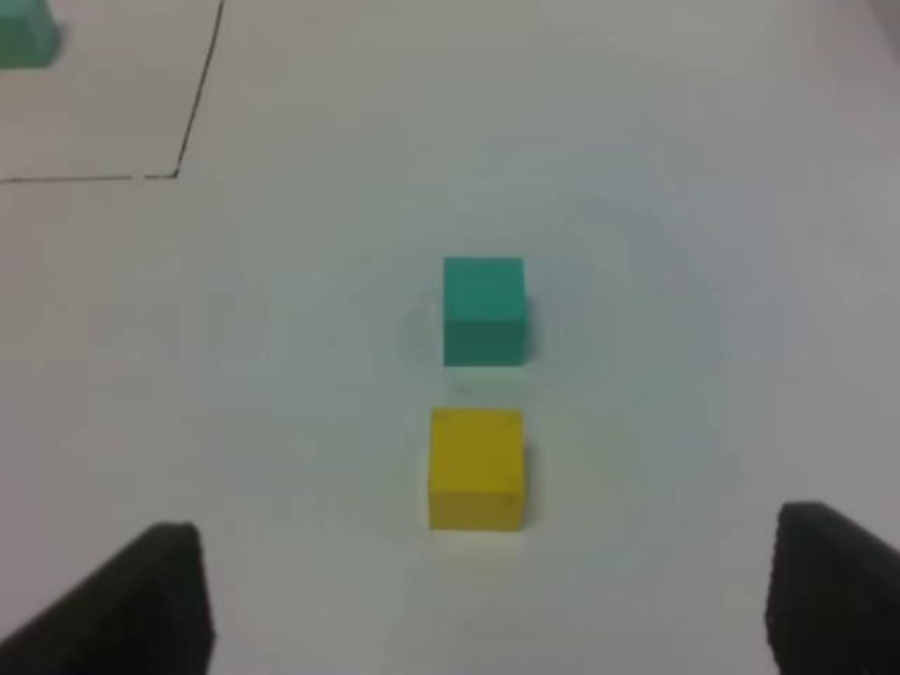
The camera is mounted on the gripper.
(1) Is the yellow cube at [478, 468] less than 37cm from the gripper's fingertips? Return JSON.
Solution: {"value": true}
